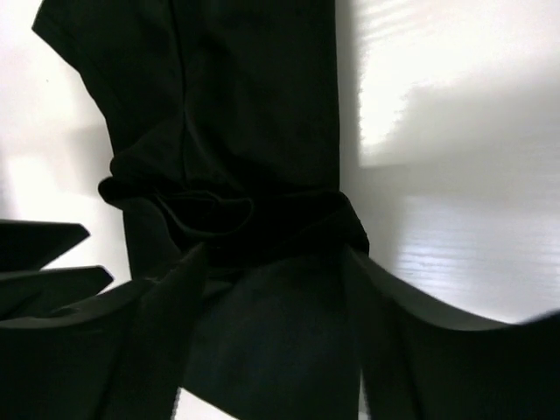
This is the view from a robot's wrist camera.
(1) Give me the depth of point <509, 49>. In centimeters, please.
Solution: about 13 centimeters
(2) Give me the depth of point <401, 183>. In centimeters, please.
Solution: about 17 centimeters
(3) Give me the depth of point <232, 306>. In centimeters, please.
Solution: about 21 centimeters
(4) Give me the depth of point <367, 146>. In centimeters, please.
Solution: about 17 centimeters
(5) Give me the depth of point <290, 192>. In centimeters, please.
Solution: about 17 centimeters
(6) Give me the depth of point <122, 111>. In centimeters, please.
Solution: about 23 centimeters
